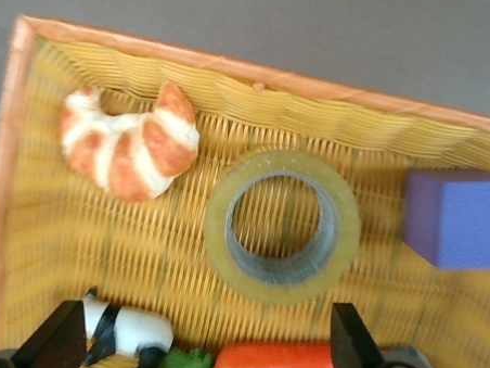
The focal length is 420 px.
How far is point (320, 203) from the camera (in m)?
0.329
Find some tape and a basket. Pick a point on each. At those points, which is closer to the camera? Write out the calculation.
Tape: pixel (297, 278), depth ≈ 30.9 cm
Basket: pixel (61, 239), depth ≈ 34.3 cm
Comparison: 30.9 < 34.3
Closer: tape
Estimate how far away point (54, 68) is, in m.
0.297
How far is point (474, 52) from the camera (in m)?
0.334
